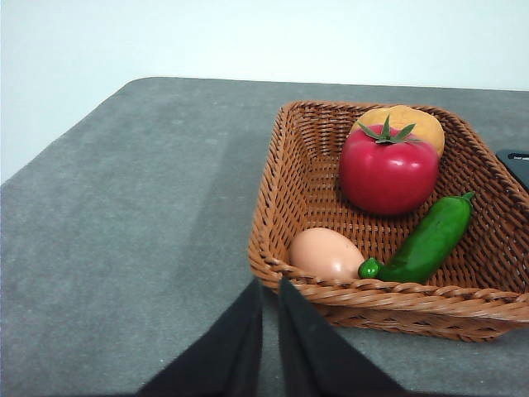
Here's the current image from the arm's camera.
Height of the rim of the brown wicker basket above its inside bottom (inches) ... 2.2
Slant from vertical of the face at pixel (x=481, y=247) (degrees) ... 24
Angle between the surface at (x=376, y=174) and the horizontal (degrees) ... 77
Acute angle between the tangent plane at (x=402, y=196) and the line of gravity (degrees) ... 9
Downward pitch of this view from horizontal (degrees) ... 34
